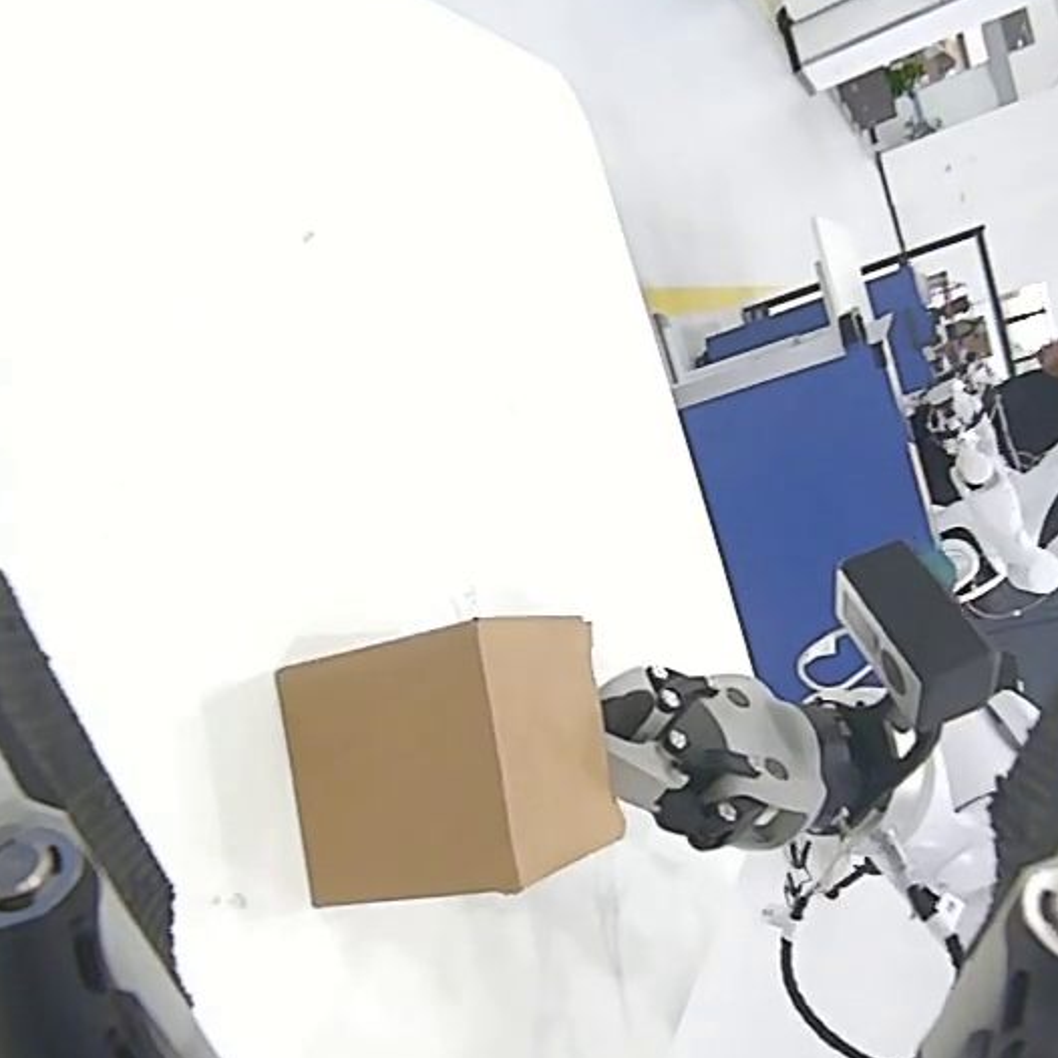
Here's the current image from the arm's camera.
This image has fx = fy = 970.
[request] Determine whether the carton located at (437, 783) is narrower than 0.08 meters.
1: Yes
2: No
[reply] 2
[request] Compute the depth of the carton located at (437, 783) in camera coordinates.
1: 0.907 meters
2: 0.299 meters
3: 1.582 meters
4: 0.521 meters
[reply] 2
